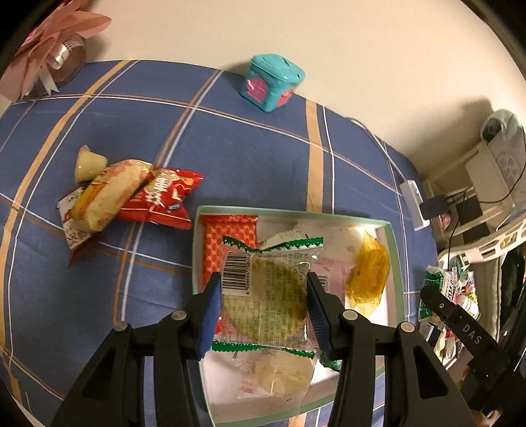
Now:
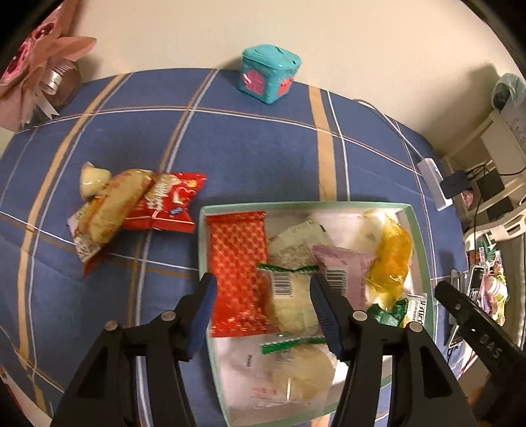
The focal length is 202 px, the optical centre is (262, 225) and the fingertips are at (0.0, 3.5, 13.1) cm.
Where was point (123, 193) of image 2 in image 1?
[122, 182]
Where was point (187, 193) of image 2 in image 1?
[183, 190]
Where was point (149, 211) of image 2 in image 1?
[146, 203]
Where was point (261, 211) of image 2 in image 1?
[254, 216]
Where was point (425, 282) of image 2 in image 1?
[398, 295]
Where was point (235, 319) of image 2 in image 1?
[223, 317]
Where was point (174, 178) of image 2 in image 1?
[173, 174]
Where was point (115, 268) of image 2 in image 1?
[103, 257]
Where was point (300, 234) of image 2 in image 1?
[287, 240]
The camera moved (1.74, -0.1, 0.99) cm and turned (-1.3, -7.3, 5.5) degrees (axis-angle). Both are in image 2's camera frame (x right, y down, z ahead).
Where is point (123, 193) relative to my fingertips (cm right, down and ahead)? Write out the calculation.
Match in image 1: (122, 182)
Lens distortion: large, but it mostly cancels out here
Without the rotation = (122, 182) rotated by (1.3, 7.3, -5.5) degrees = (153, 192)
Disparity in x = 153 - 123 = 30 px
Pixels from centre = 153 - 262 = -109 px
Depth = (focal length · move right - pixels from centre · move ahead) / disparity = (202 · 1.74 - (-109) · 0.99) / 30 = (351.48 - (-107.91)) / 30 = 459.39 / 30 = 15.3 cm
Right of the camera ≈ -12.8 cm
Down from the camera ≈ -3.0 cm
Offset = (right, down, depth) - fingertips = (-12.8, -3.0, 15.3) - (0.0, 3.5, 13.1) = (-12.8, -6.5, 2.2) cm
Would the fingertips close on that exact spot? no
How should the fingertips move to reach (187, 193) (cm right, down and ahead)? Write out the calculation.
Match in image 1: (183, 190)
Lens distortion: small
Without the rotation = (183, 190) rotated by (1.3, 7.3, -5.5) degrees = (208, 193)
Disparity in x = 208 - 187 = 21 px
Pixels from centre = 208 - 262 = -54 px
Depth = (focal length · move right - pixels from centre · move ahead) / disparity = (202 · 1.74 - (-54) · 0.99) / 21 = (351.48 - (-53.46)) / 21 = 404.94 / 21 = 19.3 cm
Right of the camera ≈ -7.5 cm
Down from the camera ≈ -3.2 cm
Offset = (right, down, depth) - fingertips = (-7.5, -3.2, 19.3) - (0.0, 3.5, 13.1) = (-7.5, -6.7, 6.2) cm
Would the fingertips close on that exact spot? no
